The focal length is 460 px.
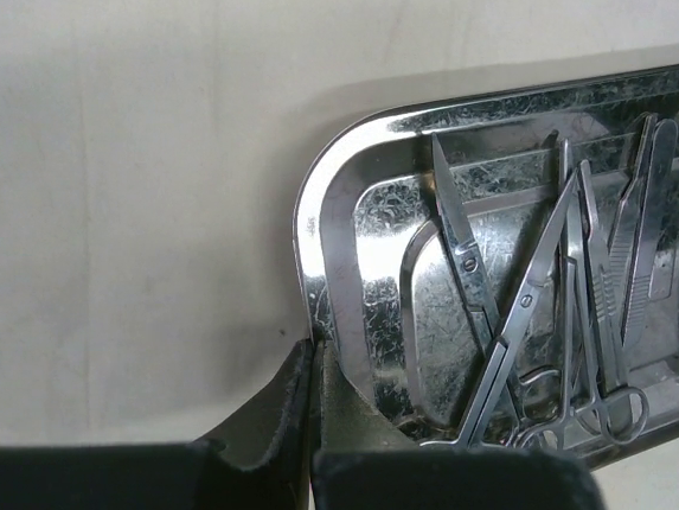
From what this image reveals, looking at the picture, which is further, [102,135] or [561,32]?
[561,32]

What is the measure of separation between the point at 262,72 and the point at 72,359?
0.105m

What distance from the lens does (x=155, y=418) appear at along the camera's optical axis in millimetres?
155

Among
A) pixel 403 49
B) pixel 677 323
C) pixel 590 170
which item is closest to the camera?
pixel 403 49

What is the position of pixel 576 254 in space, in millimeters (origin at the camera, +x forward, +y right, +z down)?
(169, 87, 0)

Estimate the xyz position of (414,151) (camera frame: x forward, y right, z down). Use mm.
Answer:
(146, 23, -32)

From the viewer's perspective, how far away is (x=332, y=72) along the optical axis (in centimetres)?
13.9

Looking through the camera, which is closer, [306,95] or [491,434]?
[306,95]

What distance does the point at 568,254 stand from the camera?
0.552 ft

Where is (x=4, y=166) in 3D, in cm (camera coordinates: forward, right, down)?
(12.4, -9.0, -2.4)

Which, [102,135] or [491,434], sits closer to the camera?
[102,135]

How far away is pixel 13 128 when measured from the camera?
12.3 centimetres

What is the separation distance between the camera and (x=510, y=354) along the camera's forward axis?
0.168 metres

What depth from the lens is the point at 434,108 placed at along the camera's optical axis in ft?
0.454

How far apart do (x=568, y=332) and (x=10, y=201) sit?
0.625 ft

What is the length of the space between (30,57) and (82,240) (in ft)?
0.160

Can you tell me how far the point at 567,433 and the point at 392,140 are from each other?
0.459ft

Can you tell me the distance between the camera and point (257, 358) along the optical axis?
0.520 ft

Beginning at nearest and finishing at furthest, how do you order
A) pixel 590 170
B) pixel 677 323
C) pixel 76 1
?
pixel 76 1
pixel 590 170
pixel 677 323

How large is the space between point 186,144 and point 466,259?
0.096m

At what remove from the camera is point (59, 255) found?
13.4 centimetres

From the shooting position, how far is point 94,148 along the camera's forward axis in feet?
0.421
